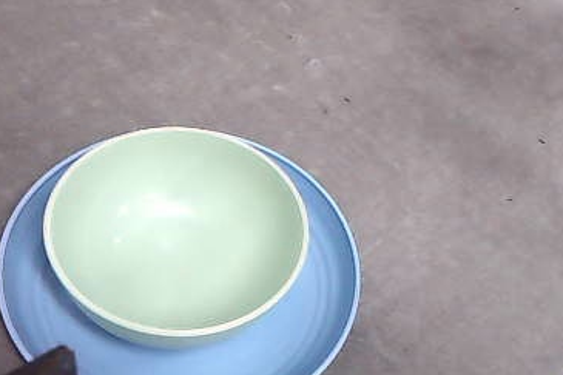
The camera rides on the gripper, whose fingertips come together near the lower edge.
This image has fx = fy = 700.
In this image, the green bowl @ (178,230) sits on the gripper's left.
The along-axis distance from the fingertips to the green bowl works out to 29.3 centimeters.
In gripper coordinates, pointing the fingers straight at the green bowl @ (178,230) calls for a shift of 10.1 centimeters to the left and 10.2 centimeters down.
